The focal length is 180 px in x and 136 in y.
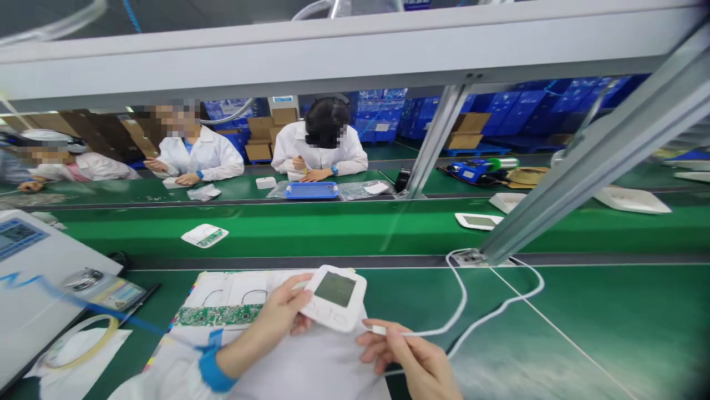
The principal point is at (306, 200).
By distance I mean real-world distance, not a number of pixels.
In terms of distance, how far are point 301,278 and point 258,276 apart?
129mm

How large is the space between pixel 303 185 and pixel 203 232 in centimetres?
46.4

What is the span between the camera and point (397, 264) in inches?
17.46

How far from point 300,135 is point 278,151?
0.514 feet

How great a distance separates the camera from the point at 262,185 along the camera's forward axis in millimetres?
850

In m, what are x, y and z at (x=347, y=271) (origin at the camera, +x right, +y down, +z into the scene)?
(0.083, 0.189, 0.356)

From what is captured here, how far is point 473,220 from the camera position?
0.55 metres

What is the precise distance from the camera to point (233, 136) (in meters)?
3.25

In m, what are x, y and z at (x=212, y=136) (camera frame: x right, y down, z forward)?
(-0.530, -0.482, 1.004)

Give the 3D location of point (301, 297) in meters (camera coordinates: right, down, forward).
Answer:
(-0.007, 0.203, 0.282)

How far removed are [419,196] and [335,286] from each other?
577 millimetres

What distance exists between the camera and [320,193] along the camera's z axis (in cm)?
74.0

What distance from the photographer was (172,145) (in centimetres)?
101.7

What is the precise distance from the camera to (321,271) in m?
0.35

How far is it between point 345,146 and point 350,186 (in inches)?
13.23

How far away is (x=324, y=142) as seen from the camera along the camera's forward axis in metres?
0.71

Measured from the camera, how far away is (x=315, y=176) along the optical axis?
89.9cm
